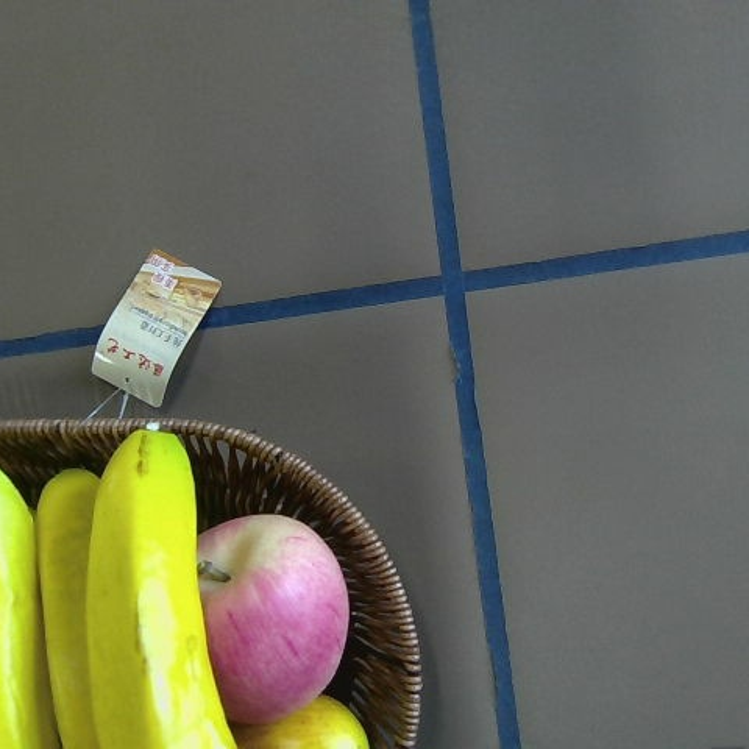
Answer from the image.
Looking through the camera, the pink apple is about 277 millimetres away.
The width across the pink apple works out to 58 millimetres.
